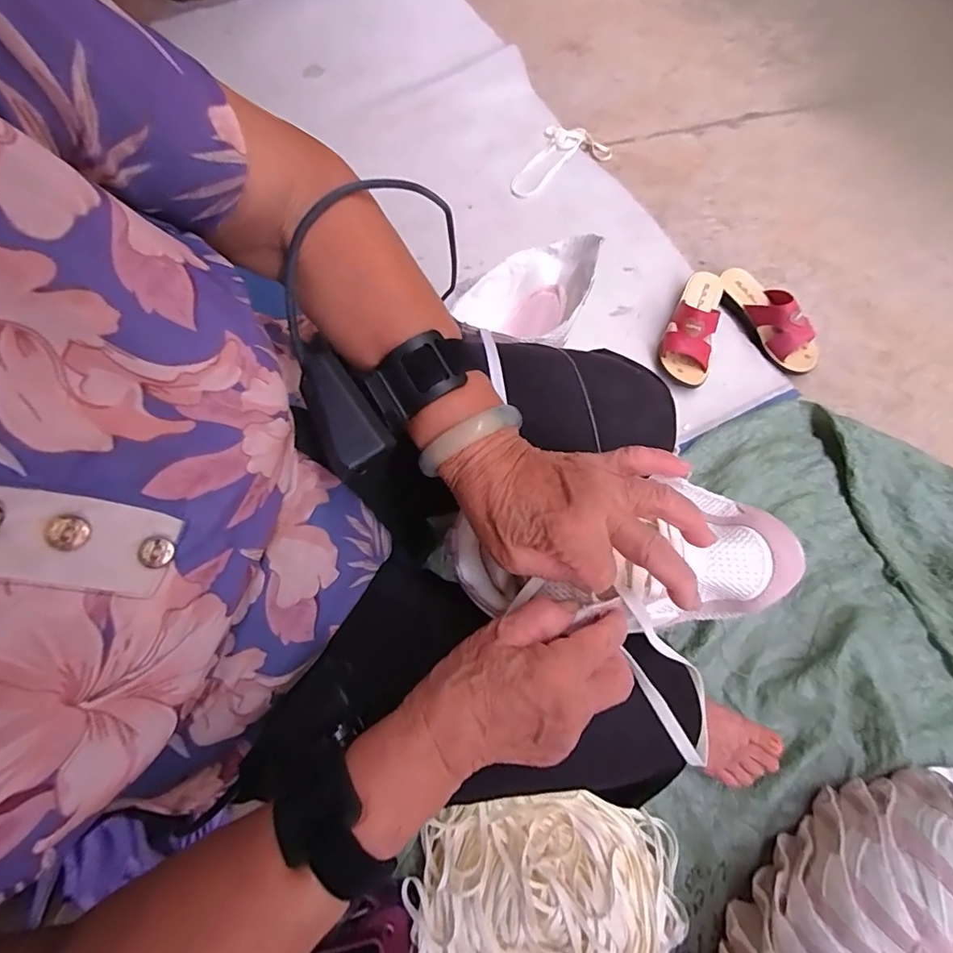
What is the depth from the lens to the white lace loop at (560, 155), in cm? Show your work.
Edges: (511, 194), (609, 146)
Real span across the line of sight: about 23.8 cm
Apparent span = sqrt((609 - 511)^2 + (194 - 146)^2) = 109 px
Focal length: about 500 px
Depth = focal length * real span / apparent span = 500 * 23.8 / 109 = 109.2 cm
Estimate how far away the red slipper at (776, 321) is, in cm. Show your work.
Edges: (732, 268), (807, 374)
Real span across the line of sight: about 23.1 cm
Apparent span = sqrt((807 - 732)^2 + (374 - 268)^2) = 130 px
Depth = focal length * real span / apparent span = 500 * 23.1 / 130 = 88.8 cm
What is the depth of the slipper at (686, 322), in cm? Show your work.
Edges: (701, 271), (678, 383)
Real span across the line of sight: about 20.0 cm
Apparent span = sqrt((701 - 678)^2 + (383 - 271)^2) = 114 px
Depth = focal length * real span / apparent span = 500 * 20.0 / 114 = 87.7 cm
